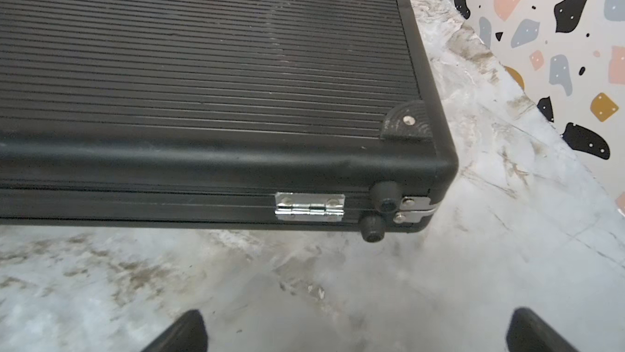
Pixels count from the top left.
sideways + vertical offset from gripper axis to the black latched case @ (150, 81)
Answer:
9.9 cm to the left / 4.8 cm up
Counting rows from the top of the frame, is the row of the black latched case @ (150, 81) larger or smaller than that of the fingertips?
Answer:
smaller
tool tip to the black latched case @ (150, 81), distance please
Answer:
~13.7 cm
